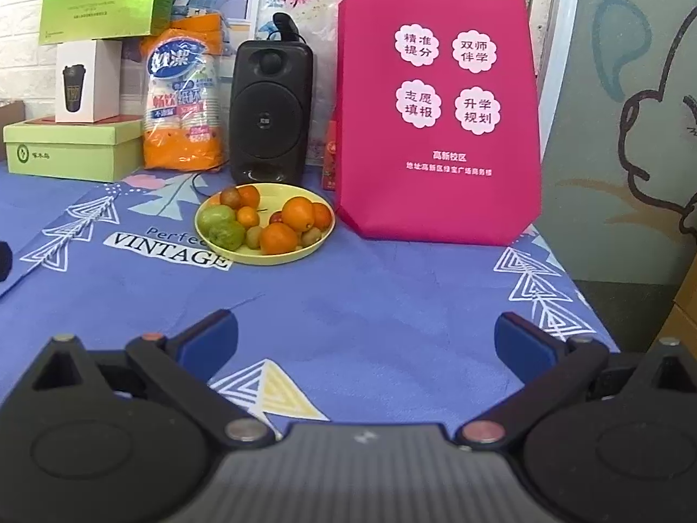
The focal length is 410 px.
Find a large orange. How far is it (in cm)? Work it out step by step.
Location: (298, 213)
Opposite edges: (295, 196), (300, 233)
Size in pixels = √((300 − 295)² + (233 − 196)²) = 37 px
Real size ≈ 4.4 cm
Depth = focal length × real size ÷ size in pixels = 410 × 4.4 ÷ 37 = 48.8 cm
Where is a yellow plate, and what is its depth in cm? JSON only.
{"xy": [273, 194], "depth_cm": 59.1}
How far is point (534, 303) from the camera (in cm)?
43.6
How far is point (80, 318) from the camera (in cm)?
31.0
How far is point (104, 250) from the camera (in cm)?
41.3
